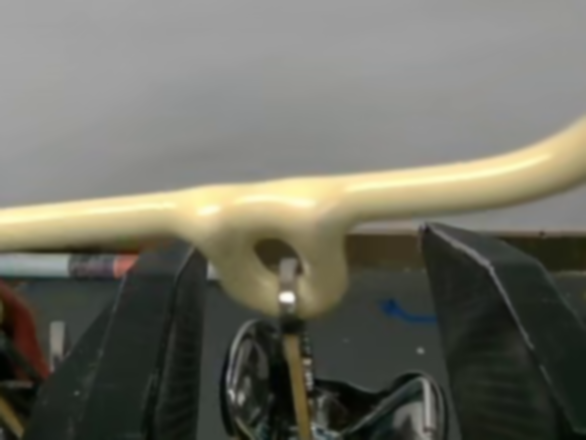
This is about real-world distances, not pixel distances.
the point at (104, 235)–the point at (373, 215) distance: 4 cm
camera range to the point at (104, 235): 10 cm
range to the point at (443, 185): 9 cm
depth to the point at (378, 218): 9 cm
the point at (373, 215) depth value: 9 cm
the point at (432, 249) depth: 10 cm
